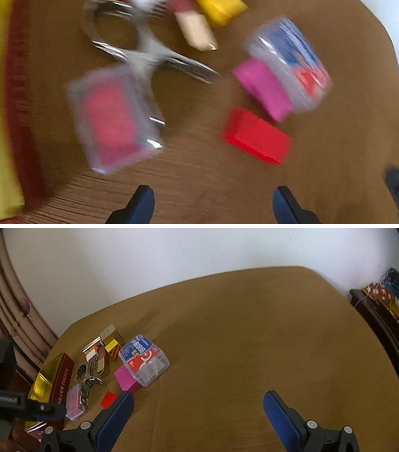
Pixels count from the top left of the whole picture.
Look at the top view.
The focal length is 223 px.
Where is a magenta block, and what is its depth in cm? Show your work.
Location: (264, 88)
Edges: (244, 61), (285, 118)
Size in the image = sqrt((285 - 244)**2 + (118 - 61)**2) = 70 px
Physical size ~ 6.6 cm
Distance from the camera = focal length * physical size / size in the image = 223 * 6.6 / 70 = 21.0 cm
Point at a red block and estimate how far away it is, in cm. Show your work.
Location: (256, 137)
Edges: (247, 153), (266, 120)
Size in the image = sqrt((266 - 247)**2 + (153 - 120)**2) = 38 px
Physical size ~ 3.2 cm
Distance from the camera = focal length * physical size / size in the image = 223 * 3.2 / 38 = 18.8 cm
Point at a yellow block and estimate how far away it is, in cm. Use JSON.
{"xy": [220, 2], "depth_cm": 19.1}
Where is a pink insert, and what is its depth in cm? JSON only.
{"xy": [113, 115], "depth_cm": 14.9}
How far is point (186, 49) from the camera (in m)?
0.180
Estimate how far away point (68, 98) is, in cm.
13.5
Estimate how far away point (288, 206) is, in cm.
8.8
